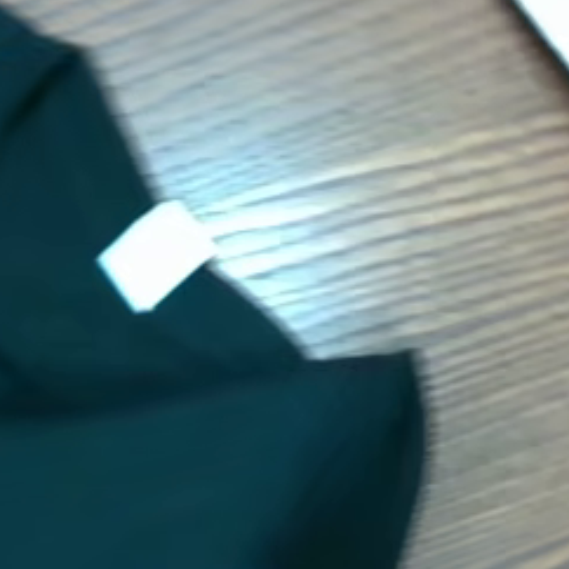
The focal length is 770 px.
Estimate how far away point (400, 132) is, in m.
0.30
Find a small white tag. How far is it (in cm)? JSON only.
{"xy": [163, 250], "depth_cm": 29.7}
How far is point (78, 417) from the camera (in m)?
0.29
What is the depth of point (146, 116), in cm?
30.2
